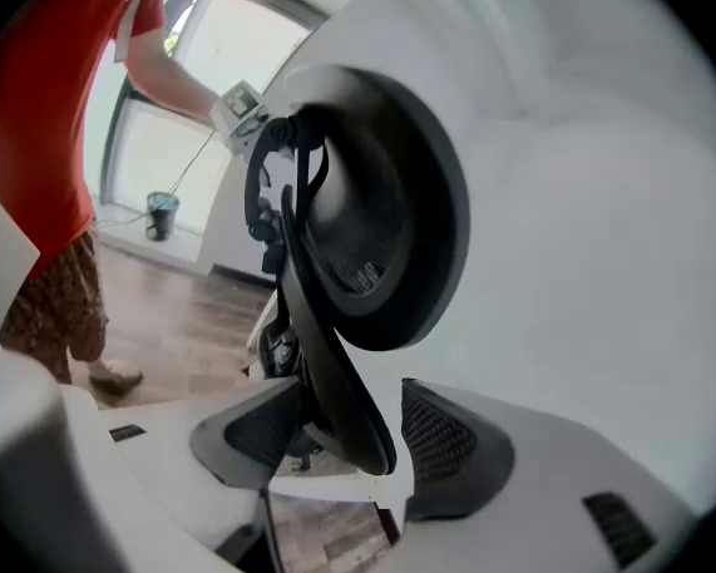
Query: Is distance camera to the point at column 186, row 374 smaller than 20in? Return a boolean.
Result: false
Query: how far is the point at column 235, row 370 from the point at column 173, row 277 in real life
(in inches) Round it.
Result: ~30in
Query: What depth does the camera see the point at column 173, row 277 at? (in inches) Round it.
Result: ~37in
Query: Give me the depth of the point at column 235, row 370. (in inches) Round it.
Result: ~35in
Query: What is the Euclidean distance between the point at column 236, row 374 and the point at column 222, row 327? (in inches) Round it.
Result: ~13in
Query: What depth does the camera see the point at column 188, row 330 at? (in inches) Round it.
Result: ~33in
Query: What is the depth value of the point at column 233, row 370? (in inches) Round it.
Result: ~35in
